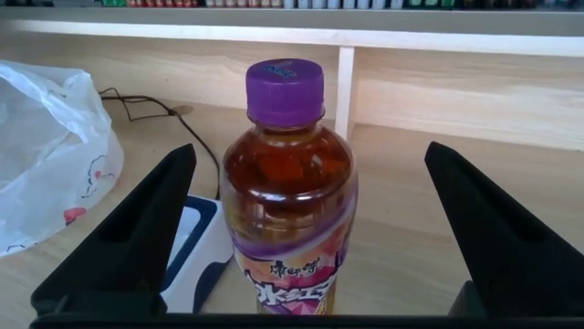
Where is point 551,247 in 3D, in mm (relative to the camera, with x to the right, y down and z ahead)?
(63, 20, 72)

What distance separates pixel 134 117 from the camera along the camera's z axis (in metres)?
0.565

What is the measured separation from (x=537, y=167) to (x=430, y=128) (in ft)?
0.488

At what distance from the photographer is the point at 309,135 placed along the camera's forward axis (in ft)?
0.354

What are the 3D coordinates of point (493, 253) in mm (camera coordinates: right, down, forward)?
(56, 25, 82)

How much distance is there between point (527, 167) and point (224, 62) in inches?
19.38

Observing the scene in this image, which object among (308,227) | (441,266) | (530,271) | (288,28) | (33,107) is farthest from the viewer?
(33,107)

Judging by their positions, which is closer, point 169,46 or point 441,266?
point 441,266

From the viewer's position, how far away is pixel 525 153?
1.407 ft

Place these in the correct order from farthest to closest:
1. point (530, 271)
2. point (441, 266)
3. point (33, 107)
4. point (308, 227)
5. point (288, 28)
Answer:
point (33, 107)
point (288, 28)
point (441, 266)
point (308, 227)
point (530, 271)

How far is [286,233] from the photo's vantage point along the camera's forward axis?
113mm

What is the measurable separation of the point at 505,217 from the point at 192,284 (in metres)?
0.217

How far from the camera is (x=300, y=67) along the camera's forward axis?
10.2 centimetres

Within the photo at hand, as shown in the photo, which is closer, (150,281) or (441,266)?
(150,281)

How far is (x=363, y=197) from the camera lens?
0.370 metres

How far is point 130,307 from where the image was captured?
2.25 inches

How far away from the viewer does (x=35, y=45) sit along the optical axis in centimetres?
66.0

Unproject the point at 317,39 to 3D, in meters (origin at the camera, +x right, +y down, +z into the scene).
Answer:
(0.028, -0.140, 0.334)

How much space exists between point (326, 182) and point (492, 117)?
0.433 meters

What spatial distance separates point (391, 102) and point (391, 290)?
299 mm

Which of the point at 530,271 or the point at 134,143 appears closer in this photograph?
the point at 530,271

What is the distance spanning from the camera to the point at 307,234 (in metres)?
0.114
